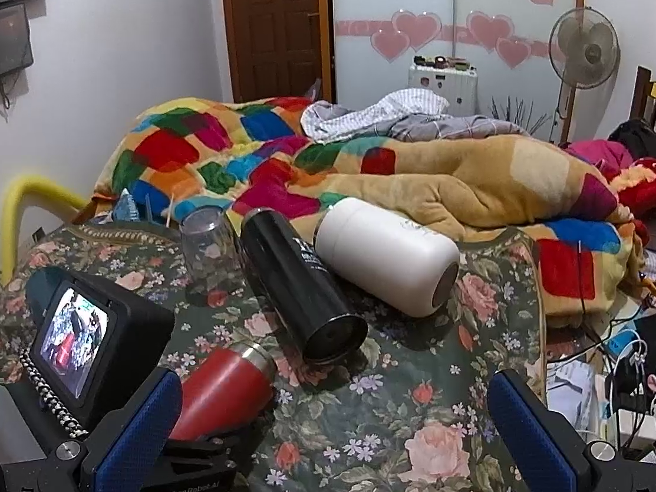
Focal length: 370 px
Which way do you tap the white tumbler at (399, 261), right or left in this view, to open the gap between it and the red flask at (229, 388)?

Right

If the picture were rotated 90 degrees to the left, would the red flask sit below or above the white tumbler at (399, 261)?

Below

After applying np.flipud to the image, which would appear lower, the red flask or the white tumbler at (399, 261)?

The white tumbler

